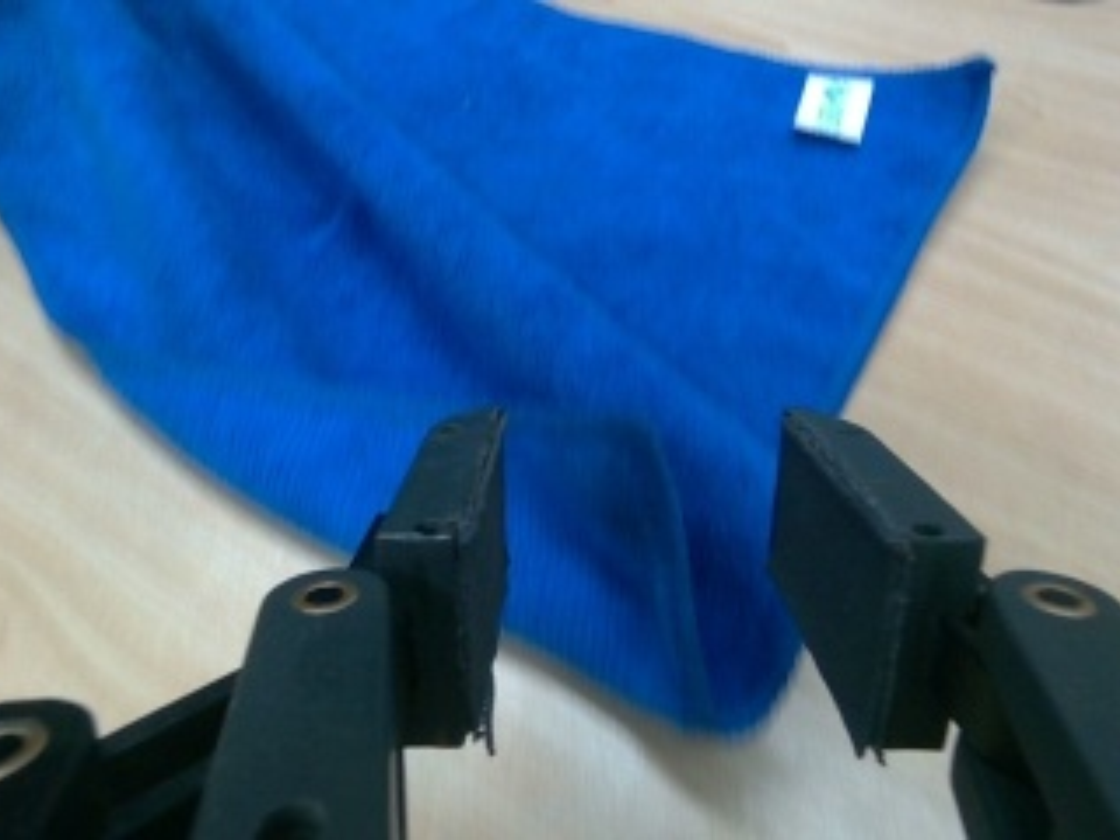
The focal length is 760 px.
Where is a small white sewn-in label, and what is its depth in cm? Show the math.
Pixel: (838, 96)
Endpoints: (803, 97), (865, 112)
Size in the image = sqrt((865 - 803)^2 + (112 - 97)^2) = 64 px
True size ≈ 1.9 cm
Depth = focal length * true size / size in the image = 760 * 1.9 / 64 = 22.6 cm
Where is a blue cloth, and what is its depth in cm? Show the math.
Pixel: (383, 215)
Endpoints: (37, 290), (845, 395)
Size in the image = sqrt((845 - 37)^2 + (395 - 290)^2) = 815 px
True size ≈ 21.2 cm
Depth = focal length * true size / size in the image = 760 * 21.2 / 815 = 19.8 cm
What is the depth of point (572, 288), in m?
0.18
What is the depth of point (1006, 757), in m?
0.06
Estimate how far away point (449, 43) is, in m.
0.27
